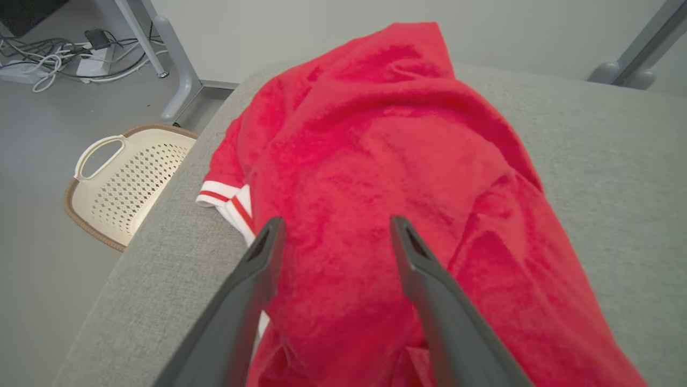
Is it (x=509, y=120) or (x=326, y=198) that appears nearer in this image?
(x=326, y=198)

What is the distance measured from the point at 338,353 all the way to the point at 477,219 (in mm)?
85

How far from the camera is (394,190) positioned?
124 millimetres

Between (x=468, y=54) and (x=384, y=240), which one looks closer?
(x=384, y=240)

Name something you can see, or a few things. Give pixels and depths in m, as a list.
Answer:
- red cloth (376, 204): 0.122 m
- cuff (223, 195): 0.159 m
- cream perforated laundry basket (120, 186): 0.538 m
- grey frame leg (185, 70): 0.693 m

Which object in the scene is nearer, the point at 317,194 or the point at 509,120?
the point at 317,194

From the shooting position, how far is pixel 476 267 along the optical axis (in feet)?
0.39

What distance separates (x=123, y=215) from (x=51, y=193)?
0.36m

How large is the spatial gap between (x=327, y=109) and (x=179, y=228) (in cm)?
13.0

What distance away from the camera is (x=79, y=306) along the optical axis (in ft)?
1.70

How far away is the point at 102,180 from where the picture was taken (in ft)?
1.67

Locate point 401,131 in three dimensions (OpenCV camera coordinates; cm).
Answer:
(2.8, -3.7, 13.3)

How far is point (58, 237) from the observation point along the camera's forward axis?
0.60 m

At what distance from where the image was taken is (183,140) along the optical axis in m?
0.54

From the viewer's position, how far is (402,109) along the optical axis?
13.8 cm

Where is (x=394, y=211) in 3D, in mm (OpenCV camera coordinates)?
(22, 3, 120)

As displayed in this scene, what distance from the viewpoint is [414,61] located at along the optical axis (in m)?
0.14

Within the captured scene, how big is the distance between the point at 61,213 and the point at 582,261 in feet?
3.24
